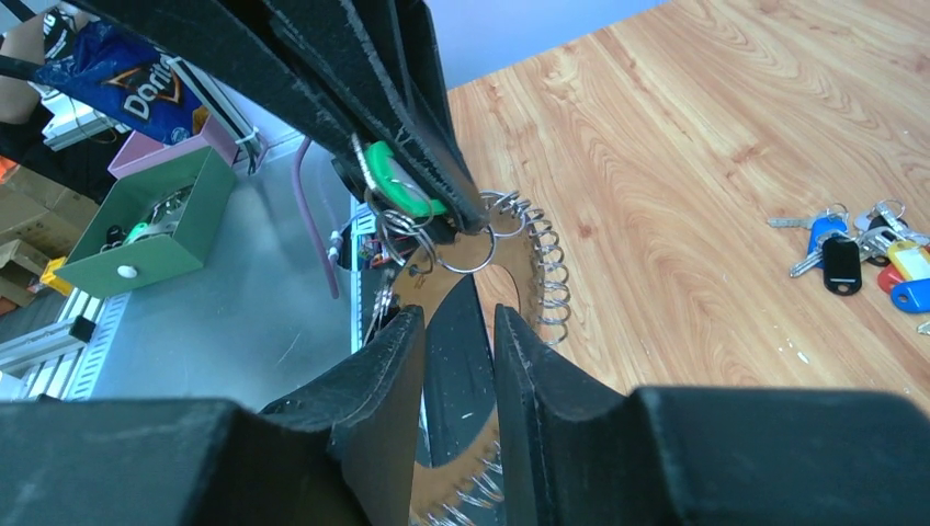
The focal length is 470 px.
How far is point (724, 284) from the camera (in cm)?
37.2
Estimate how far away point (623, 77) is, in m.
0.57
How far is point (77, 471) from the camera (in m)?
0.03
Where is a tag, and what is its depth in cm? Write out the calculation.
Pixel: (841, 249)
Endpoints: (840, 236), (843, 295)
Apparent size = sqrt((843 - 840)^2 + (295 - 236)^2) = 59 px
Real size ≈ 4.6 cm
Depth = focal length * real size / apparent size = 470 * 4.6 / 59 = 36.6 cm
